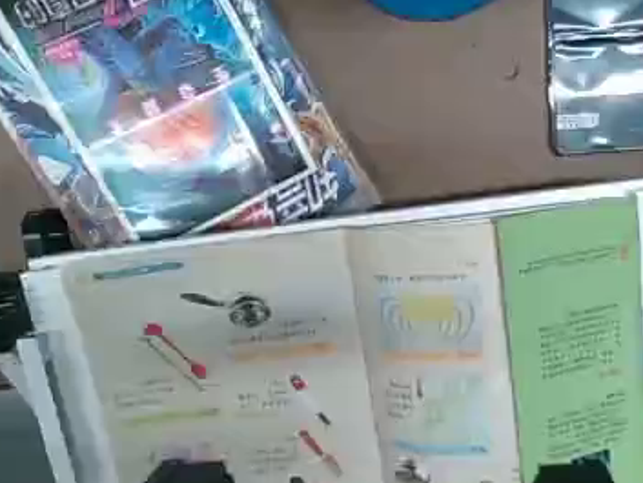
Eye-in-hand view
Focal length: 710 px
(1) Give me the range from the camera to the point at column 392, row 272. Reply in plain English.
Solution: Relative to the camera, the point at column 392, row 272 sits at a depth of 39.7 centimetres.
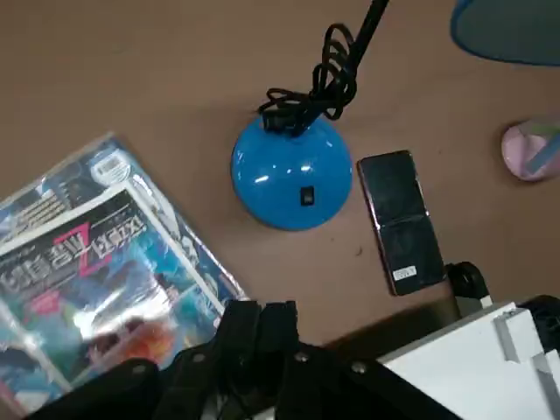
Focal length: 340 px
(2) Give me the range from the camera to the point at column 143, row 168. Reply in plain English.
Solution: Relative to the camera, the point at column 143, row 168 sits at a depth of 34.9 centimetres.
